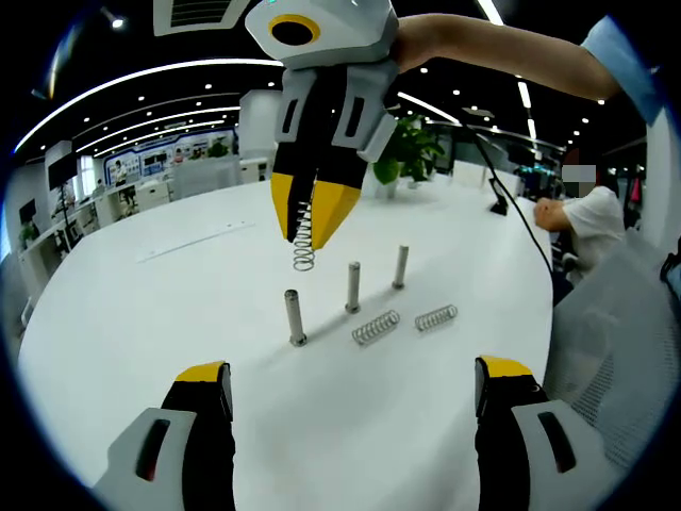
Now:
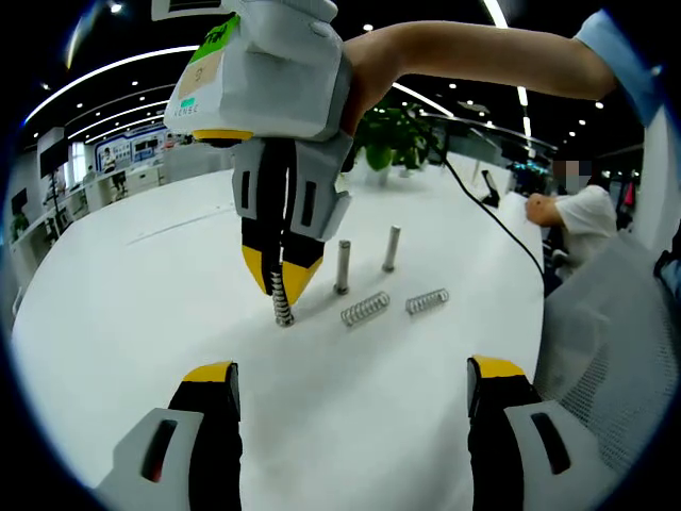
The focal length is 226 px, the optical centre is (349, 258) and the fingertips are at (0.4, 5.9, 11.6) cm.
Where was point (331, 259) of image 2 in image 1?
[342, 278]
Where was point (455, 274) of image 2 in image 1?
[464, 286]
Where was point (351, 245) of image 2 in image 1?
[361, 266]
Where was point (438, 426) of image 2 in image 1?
[447, 435]
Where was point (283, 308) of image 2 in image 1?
[296, 325]
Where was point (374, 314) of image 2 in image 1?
[384, 332]
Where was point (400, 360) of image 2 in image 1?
[409, 376]
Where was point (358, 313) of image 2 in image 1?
[368, 332]
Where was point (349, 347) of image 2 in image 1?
[360, 364]
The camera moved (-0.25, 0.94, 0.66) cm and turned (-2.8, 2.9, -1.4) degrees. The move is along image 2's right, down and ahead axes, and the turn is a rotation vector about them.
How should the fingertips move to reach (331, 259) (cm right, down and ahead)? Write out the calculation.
In image 1: (342, 278)
Lens distortion: small
With the camera's turn undone = (342, 278) rotated by (2.8, -2.9, 1.4) degrees = (330, 267)
Disparity in y = 267 - 259 = 8 px, too small to triangulate
Estimated depth ≈ 30.6 cm
Right of the camera = (x - centre x) * depth / focal length = (331 - 349) * 30.6 / 226 = -2.4 cm
Down from the camera = (y - centre y) * depth / focal length = (259 - 258) * 30.6 / 226 = 0.1 cm
From the fingertips = (right, down, depth) - fingertips = (-2.4, 0.1, 30.6) - (0.4, 5.9, 11.6) = (-2.8, -5.8, 19.0) cm
Between the fingers? no
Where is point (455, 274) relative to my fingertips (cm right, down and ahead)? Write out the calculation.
In image 1: (464, 286)
Lens distortion: small
With the camera's turn undone = (464, 286) rotated by (2.8, -2.9, 1.4) degrees = (449, 277)
Disparity in x = 449 - 455 = -6 px, too small to triangulate
Estimated depth ≈ 29.9 cm
Right of the camera ≈ 15.3 cm
Down from the camera ≈ 2.2 cm
From the fingertips = (right, down, depth) - fingertips = (15.3, 2.2, 29.9) - (0.4, 5.9, 11.6) = (14.9, -3.7, 18.3) cm
Between the fingers? no
